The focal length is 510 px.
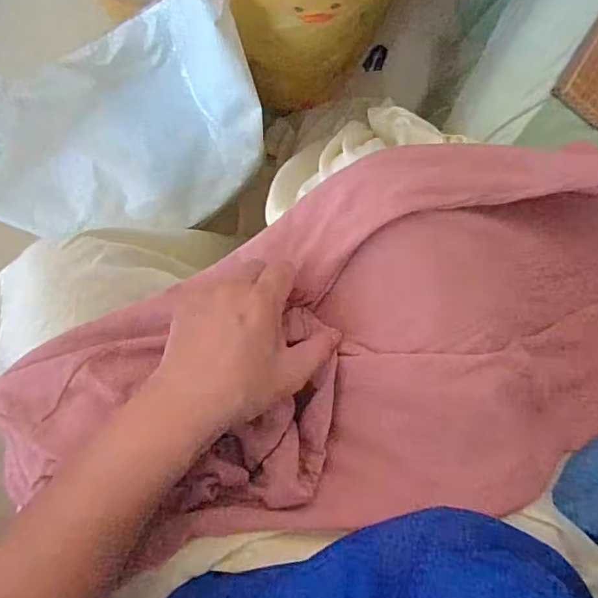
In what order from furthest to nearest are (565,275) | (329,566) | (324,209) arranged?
(565,275)
(324,209)
(329,566)

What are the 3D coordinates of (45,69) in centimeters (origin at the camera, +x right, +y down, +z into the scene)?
(-28.6, -25.8, 55.1)

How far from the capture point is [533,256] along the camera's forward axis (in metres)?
0.45

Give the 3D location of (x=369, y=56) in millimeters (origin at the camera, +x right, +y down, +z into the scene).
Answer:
(131, -453, 919)

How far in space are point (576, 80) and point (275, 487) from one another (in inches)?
19.13

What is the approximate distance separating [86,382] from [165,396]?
97 millimetres

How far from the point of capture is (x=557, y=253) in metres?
0.46

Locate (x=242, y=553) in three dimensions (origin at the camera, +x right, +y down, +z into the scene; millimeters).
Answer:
(-36, 161, 348)

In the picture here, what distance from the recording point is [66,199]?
0.63 metres

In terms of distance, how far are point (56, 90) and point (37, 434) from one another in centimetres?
40.0

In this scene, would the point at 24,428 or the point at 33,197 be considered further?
the point at 33,197

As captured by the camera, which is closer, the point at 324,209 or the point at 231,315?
the point at 231,315

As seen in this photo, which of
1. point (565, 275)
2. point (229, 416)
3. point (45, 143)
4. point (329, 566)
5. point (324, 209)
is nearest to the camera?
point (229, 416)

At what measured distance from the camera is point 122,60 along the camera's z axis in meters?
0.59

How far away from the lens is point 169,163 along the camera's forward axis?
0.67 m

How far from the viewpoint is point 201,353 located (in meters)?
0.31

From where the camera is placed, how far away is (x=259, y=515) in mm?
356

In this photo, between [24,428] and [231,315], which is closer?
[231,315]

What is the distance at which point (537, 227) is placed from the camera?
0.45 m

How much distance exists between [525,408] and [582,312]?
0.13 meters

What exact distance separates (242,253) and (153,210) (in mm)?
318

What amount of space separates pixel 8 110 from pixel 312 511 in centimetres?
51.2

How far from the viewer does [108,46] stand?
582 millimetres
